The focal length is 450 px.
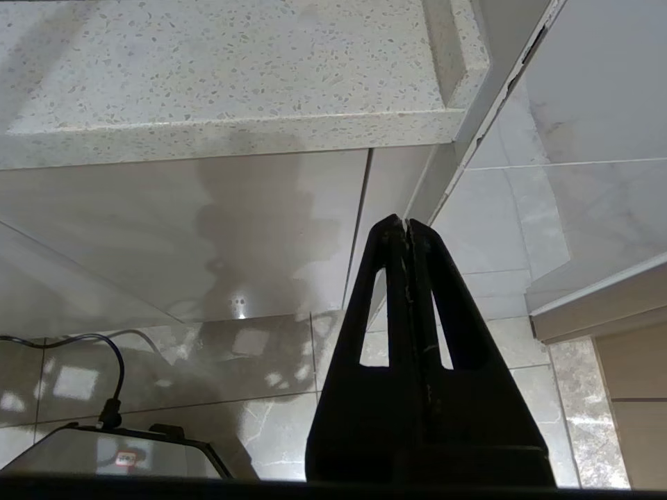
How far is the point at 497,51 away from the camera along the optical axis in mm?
257

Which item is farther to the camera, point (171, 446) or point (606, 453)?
point (606, 453)

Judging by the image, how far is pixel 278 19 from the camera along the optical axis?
309mm

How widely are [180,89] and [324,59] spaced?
9.5 centimetres

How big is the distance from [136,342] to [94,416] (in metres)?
0.200

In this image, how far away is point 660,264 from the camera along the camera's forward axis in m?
0.703

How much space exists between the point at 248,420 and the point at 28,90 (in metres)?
0.967

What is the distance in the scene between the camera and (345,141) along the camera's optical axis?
12.33 inches

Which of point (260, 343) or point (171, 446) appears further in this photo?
point (260, 343)

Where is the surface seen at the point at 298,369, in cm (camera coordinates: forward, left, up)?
(113.8, 8.7, -30.1)

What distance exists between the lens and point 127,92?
0.287 meters

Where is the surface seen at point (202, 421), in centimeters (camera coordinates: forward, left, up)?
(110.0, 31.6, -41.7)

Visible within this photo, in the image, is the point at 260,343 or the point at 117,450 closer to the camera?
the point at 117,450

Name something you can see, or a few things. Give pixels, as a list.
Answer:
- floor tiles (506, 228)

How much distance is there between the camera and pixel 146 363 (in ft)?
3.706

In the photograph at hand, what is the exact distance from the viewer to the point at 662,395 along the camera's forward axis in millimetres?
921

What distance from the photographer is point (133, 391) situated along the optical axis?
43.87 inches

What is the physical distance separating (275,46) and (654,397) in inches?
43.05
